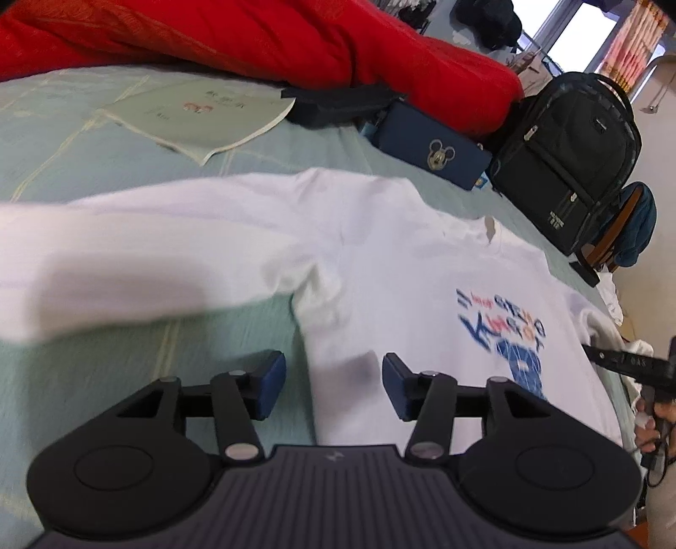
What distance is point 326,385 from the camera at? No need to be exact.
0.16 metres
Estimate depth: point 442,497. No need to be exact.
0.04 metres
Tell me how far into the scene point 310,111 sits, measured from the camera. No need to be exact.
0.35 metres
